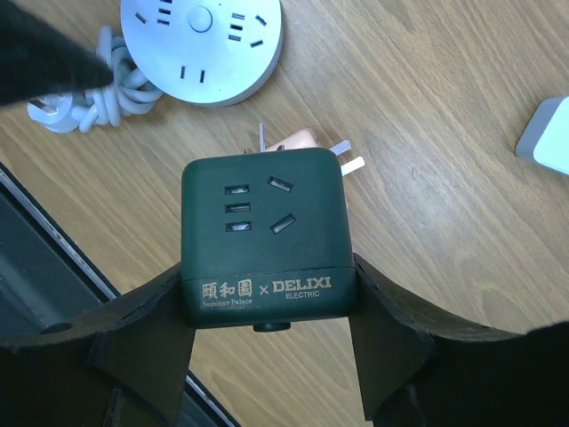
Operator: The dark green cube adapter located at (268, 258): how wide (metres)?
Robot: Around 0.055 m, I'd say.
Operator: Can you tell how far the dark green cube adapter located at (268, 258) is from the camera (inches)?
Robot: Its depth is about 4.4 in.
